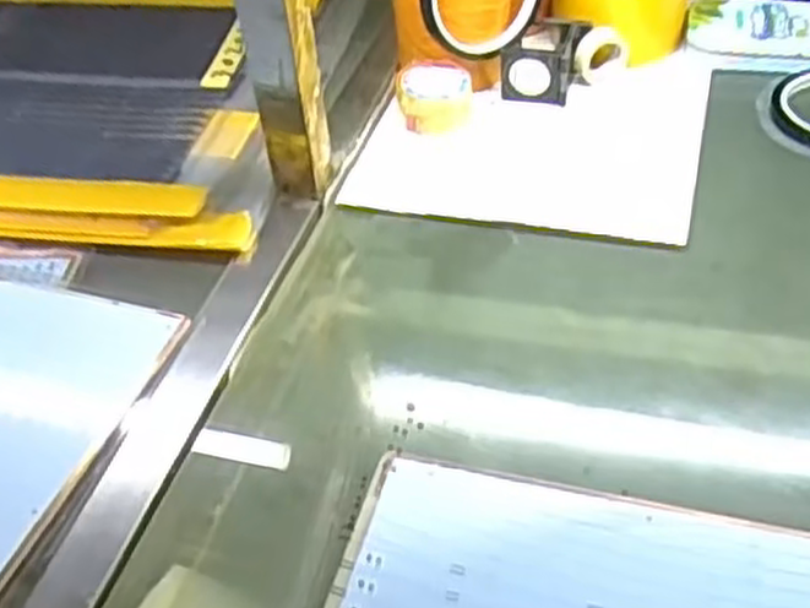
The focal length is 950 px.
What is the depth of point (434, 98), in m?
0.612
